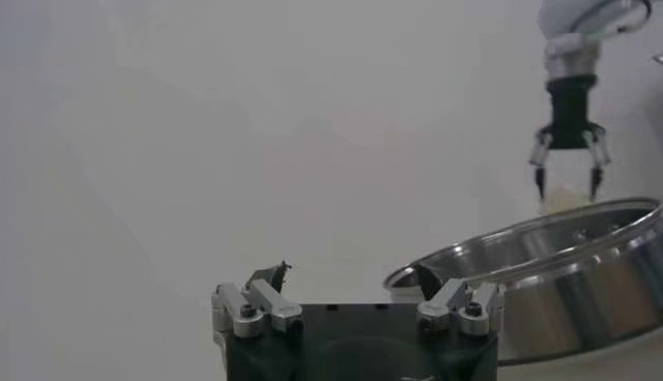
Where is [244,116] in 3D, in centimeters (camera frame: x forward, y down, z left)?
(67.5, -14.9, 17.5)

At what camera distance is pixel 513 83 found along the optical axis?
0.785 m

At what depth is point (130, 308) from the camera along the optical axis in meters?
0.601

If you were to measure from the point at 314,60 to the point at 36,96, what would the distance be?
521mm

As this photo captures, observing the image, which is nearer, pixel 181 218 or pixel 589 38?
pixel 589 38

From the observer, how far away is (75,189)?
607 millimetres

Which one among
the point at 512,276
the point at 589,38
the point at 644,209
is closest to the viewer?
the point at 512,276

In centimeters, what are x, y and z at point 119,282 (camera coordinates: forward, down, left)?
(60.3, 16.1, 38.1)

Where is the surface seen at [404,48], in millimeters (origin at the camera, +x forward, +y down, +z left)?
(754, -319, -158)

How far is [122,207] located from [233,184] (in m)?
0.201

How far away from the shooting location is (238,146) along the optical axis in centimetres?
66.6

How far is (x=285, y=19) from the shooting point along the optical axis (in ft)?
2.351

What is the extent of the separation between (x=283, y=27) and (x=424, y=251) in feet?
1.803

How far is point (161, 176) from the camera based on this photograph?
634 mm

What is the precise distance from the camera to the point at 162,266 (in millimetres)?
617

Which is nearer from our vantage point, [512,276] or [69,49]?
[512,276]

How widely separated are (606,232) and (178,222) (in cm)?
65.6

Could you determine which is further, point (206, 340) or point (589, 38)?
point (206, 340)

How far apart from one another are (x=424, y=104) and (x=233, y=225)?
0.474 meters

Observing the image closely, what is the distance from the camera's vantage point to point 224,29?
2.263 feet

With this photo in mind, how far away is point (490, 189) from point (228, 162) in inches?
21.66

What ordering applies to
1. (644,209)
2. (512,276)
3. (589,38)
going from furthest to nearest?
(589,38), (644,209), (512,276)

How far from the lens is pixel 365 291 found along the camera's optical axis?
66.8 centimetres
